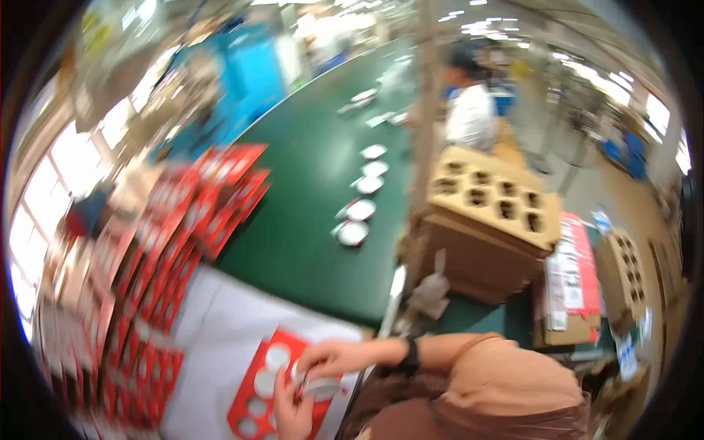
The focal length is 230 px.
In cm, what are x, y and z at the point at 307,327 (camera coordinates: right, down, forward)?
(-12.2, 27.0, 55.1)

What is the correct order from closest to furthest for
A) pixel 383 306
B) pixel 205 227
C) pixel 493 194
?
pixel 493 194, pixel 383 306, pixel 205 227

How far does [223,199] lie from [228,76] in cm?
237.1

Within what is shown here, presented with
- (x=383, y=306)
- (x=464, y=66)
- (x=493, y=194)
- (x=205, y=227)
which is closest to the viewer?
(x=493, y=194)

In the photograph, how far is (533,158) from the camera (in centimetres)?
179.1

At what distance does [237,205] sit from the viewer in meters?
0.781

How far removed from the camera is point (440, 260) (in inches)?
18.02

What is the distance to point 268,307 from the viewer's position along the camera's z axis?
1.978 feet

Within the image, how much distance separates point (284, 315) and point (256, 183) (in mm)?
525

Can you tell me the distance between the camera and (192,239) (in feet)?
2.094

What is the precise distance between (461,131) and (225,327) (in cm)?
115.4

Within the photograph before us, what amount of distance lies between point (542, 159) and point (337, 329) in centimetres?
259.1

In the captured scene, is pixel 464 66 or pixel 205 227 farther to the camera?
pixel 464 66

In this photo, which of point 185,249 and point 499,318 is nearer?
point 499,318

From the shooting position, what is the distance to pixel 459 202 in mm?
452

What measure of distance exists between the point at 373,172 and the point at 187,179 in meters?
0.704

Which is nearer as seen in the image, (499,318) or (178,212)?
(499,318)

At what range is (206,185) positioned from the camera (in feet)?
2.227

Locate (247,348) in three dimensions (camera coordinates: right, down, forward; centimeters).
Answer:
(-31.4, 35.9, 54.4)

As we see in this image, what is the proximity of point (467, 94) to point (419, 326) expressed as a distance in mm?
932

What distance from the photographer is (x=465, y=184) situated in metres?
0.496

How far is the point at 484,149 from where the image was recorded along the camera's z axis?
32.16 inches

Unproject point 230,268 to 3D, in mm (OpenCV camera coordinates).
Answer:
(-450, 154, 729)
